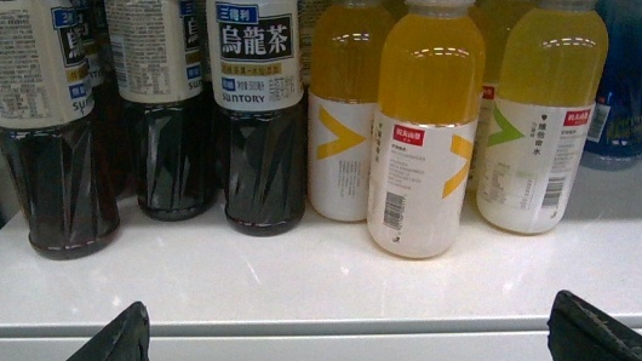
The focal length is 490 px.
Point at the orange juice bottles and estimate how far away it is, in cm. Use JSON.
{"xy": [428, 109], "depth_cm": 28.9}
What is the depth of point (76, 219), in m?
0.34
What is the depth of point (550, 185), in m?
0.35
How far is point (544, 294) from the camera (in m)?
0.30
